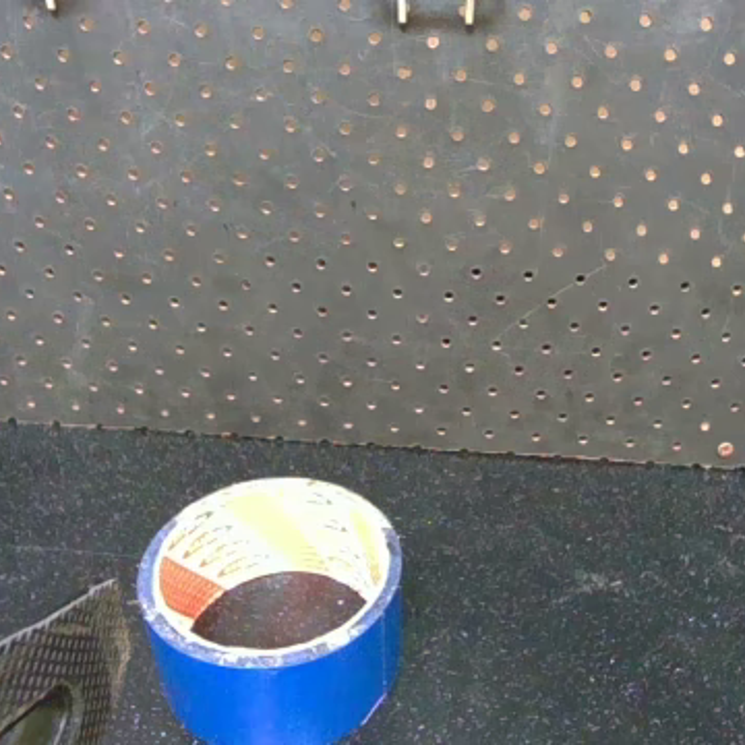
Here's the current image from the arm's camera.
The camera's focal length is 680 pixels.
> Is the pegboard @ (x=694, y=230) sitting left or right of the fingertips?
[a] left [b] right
[b]
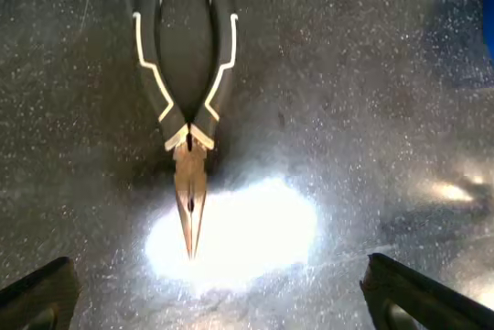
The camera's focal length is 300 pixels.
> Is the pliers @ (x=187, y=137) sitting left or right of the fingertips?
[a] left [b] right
[a]
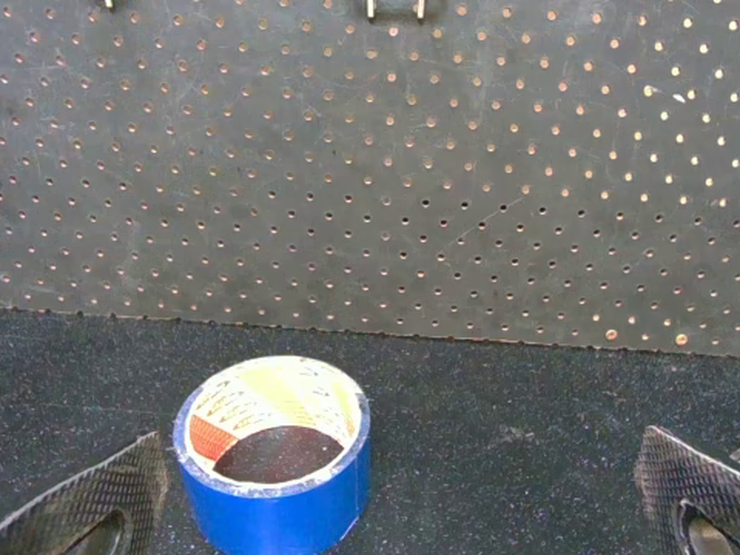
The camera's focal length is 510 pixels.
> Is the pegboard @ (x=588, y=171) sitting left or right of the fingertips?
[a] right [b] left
[a]
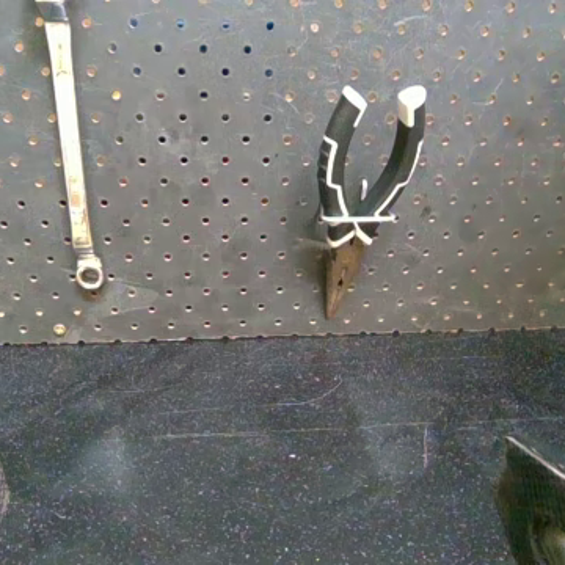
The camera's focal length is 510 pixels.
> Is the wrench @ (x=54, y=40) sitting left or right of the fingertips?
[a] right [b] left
[b]
